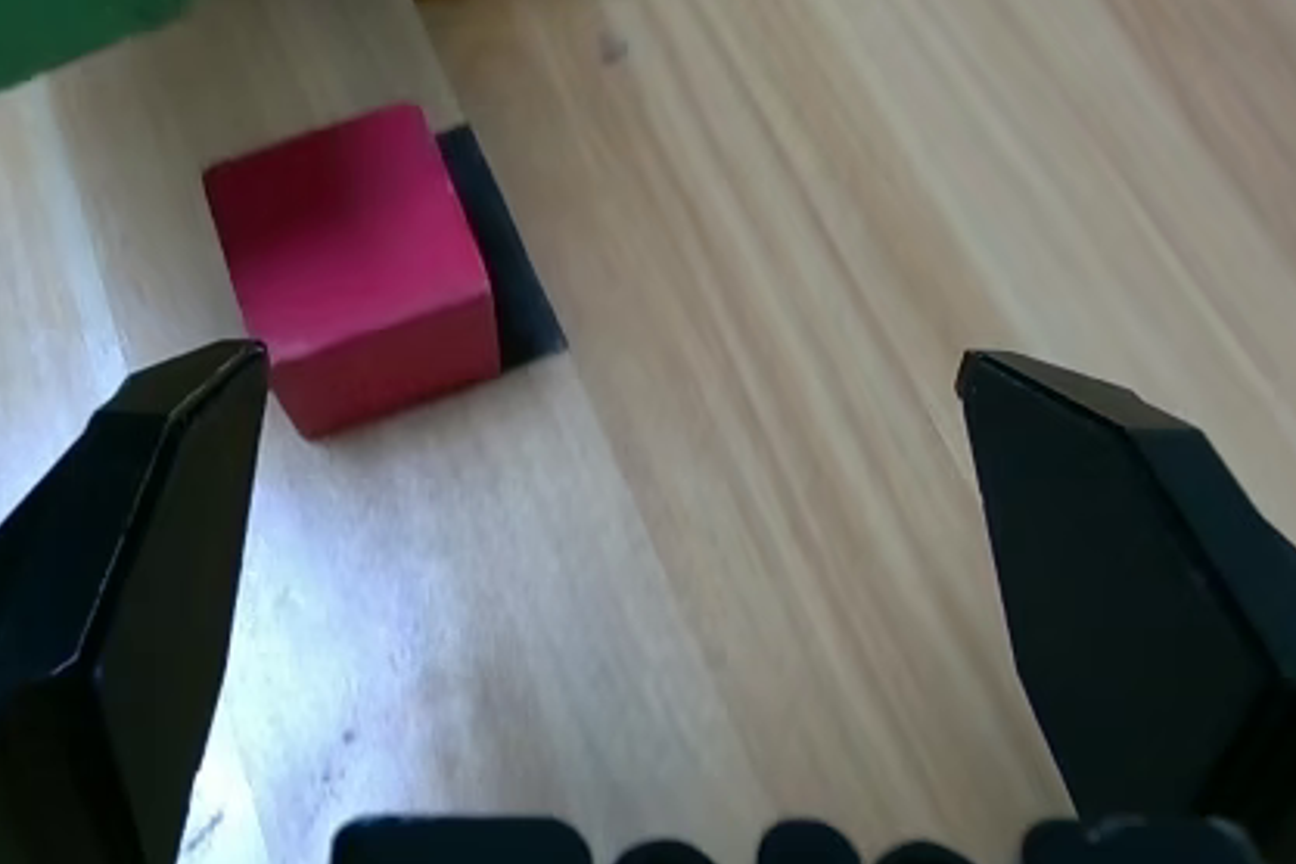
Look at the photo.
**How wide is the red block at column 358, row 281, for grasping purposes in centimetres? Just the number.**
4.0

**From this vantage point, how far off is the red block at column 358, row 281 in centimetres? Just the number.**
20.3

